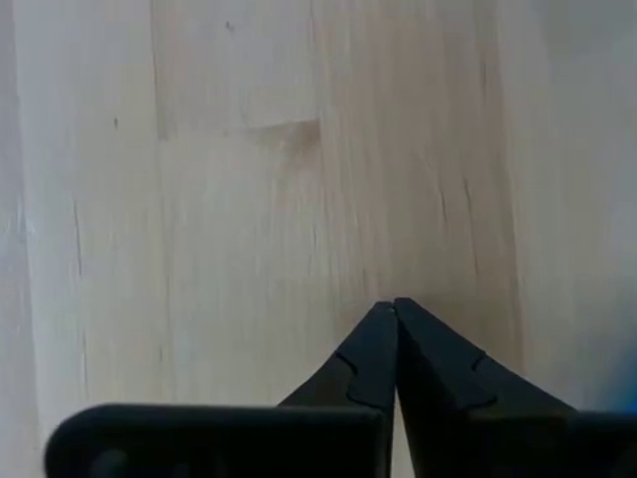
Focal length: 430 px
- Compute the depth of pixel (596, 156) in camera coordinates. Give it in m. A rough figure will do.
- Roughly 0.10 meters from the viewpoint.
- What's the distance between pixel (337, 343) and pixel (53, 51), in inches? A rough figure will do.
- Straight line: 5 inches.
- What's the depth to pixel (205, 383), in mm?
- Estimated at 123 millimeters.
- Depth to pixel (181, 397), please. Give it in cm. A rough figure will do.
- Roughly 12 centimeters.
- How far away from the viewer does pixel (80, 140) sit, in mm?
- I'd say 135 millimeters.
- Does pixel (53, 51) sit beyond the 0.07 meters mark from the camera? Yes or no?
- Yes
